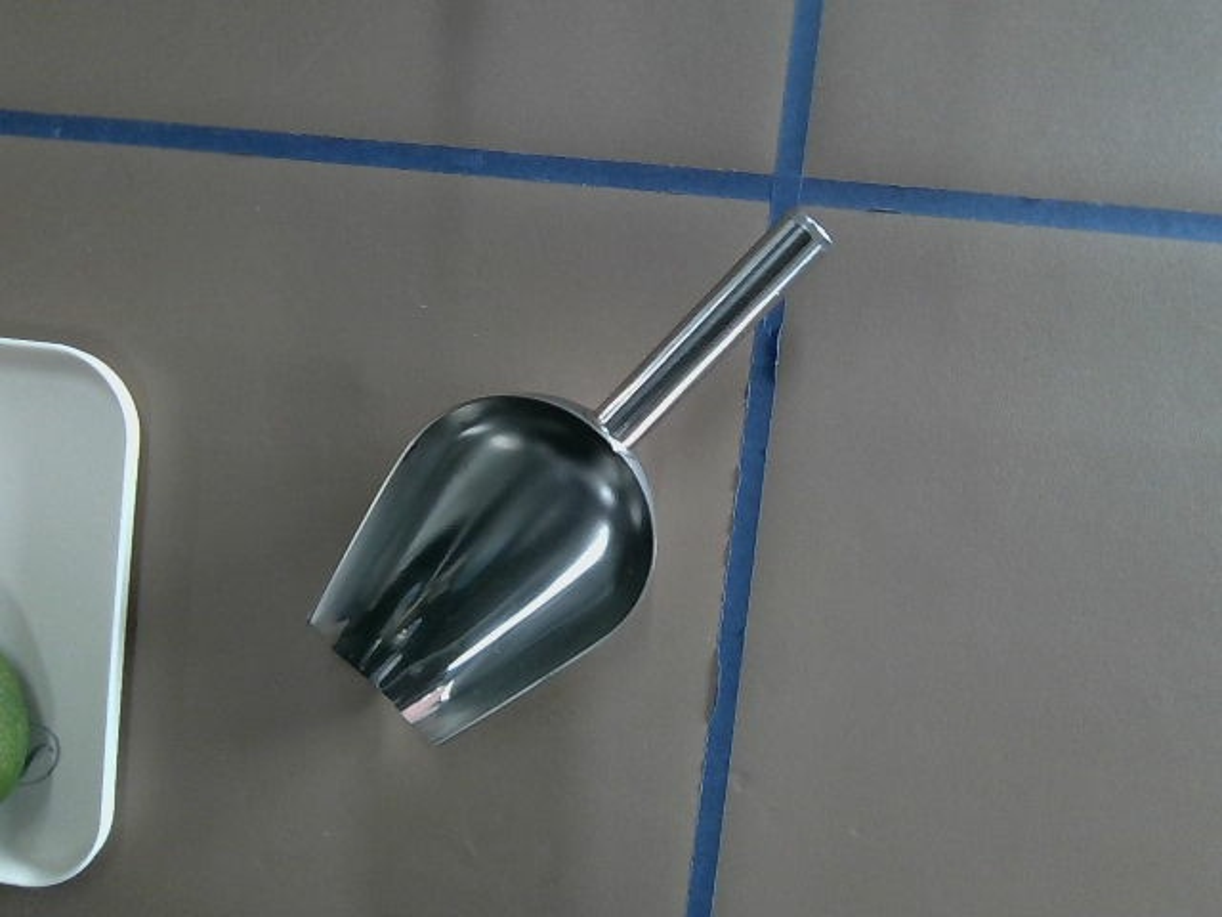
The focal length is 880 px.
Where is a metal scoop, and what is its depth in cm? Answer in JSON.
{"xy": [499, 554], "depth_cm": 31.8}
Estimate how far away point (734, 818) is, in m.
0.352
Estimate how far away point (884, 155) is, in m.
0.328
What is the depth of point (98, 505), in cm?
35.6
